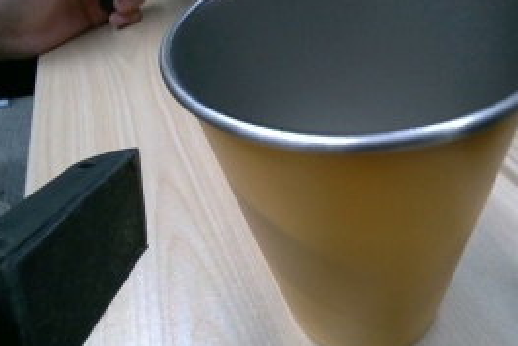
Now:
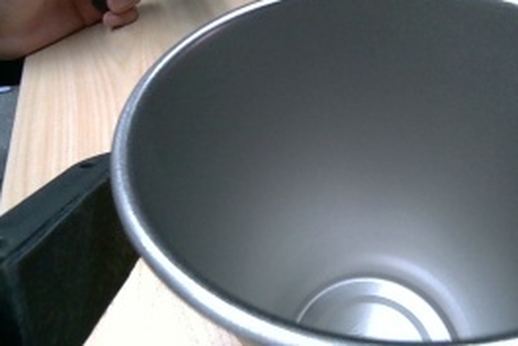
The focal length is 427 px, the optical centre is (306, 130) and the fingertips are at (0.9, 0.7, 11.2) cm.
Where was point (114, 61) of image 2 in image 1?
[122, 56]
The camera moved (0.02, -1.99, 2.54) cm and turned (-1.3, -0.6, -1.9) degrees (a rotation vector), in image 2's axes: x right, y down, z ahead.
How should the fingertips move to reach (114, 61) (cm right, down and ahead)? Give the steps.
In image 1: (122, 56)
Lens distortion: small
With the camera's turn undone = (122, 56) rotated by (1.3, 0.6, 1.9) degrees = (129, 40)
Shift in y = 40 − 61 = -21 px
Pixels from centre = 40 − 130 = -90 px
Depth = (focal length × move down − pixels from centre × move ahead) / shift = (427 × (-1.99) − (-90) × 2.54) / (-21) = (-849.73 − (-228.6)) / (-21) = -621.13 / (-21) = 29.6 cm
Right of the camera = (x − centre x) × depth / focal length = (114 − 306) × 29.6 / 427 = -13.3 cm
Down from the camera = (y − centre y) × depth / focal length = (61 − 130) × 29.6 / 427 = -4.8 cm
Offset = (right, down, depth) − fingertips = (-13.3, -4.8, 29.6) − (0.9, 0.7, 11.2) = (-14.2, -5.5, 18.4) cm
Is that point where the fingertips would close? no
